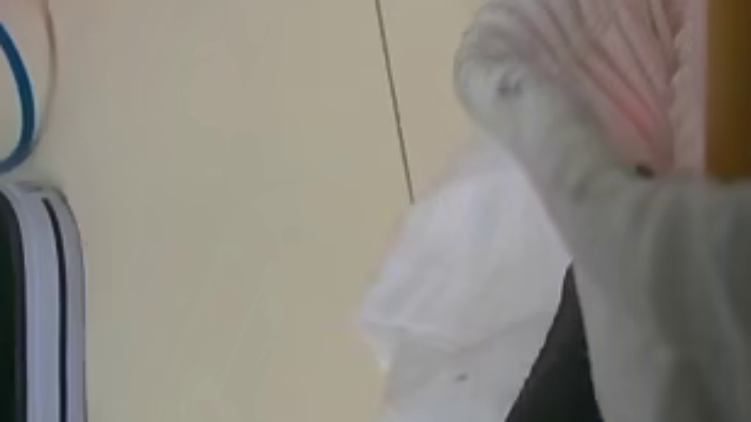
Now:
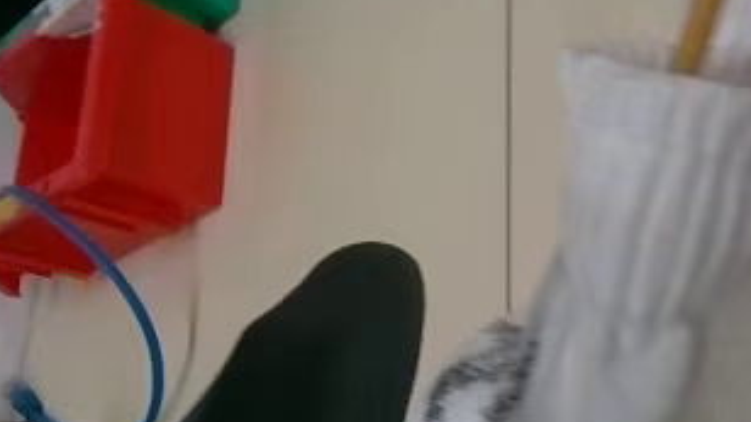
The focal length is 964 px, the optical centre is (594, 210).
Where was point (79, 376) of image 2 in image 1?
out of view
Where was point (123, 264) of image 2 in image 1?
out of view
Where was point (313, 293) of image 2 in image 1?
on the gripper
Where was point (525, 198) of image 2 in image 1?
out of view
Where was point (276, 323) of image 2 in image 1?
on the gripper
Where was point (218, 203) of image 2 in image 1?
out of view
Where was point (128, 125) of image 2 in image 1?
out of view
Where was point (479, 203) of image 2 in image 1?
out of view
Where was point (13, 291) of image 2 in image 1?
out of view
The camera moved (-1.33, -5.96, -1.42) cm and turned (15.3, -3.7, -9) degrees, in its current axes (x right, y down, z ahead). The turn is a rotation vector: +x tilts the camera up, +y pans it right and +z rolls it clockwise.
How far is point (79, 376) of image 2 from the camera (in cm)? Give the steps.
Match in image 1: out of view, so can't triangulate
Depth ≈ 53.2 cm
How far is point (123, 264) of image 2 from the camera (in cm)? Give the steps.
Match in image 1: out of view, so can't triangulate
Depth ≈ 53.8 cm
